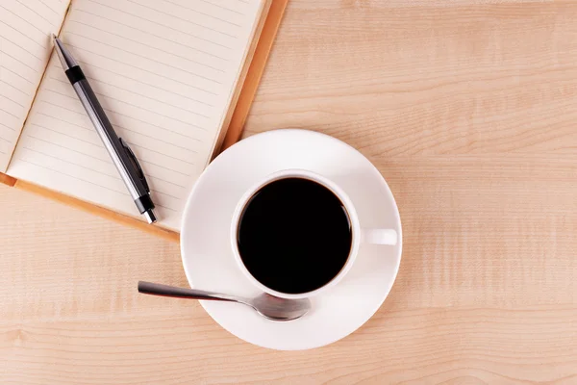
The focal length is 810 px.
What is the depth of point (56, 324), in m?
0.571
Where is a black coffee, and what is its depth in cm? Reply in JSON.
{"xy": [294, 235], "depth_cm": 52.5}
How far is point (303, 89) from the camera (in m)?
0.570
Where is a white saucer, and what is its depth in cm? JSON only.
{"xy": [221, 261], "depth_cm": 54.6}
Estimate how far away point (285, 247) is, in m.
0.524
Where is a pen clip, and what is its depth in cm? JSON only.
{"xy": [135, 164], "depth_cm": 56.4}
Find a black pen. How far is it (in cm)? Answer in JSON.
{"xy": [108, 135], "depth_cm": 56.1}
